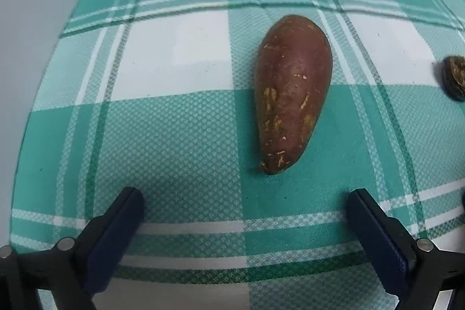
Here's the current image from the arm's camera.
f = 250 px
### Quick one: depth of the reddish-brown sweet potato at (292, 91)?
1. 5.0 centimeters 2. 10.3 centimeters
2

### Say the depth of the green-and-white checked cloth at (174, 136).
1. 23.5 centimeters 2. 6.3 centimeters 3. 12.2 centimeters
3

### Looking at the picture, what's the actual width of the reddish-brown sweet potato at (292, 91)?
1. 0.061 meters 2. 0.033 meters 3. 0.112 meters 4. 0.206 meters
2

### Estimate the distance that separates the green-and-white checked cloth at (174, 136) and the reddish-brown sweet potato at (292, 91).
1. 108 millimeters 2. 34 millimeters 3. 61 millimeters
3

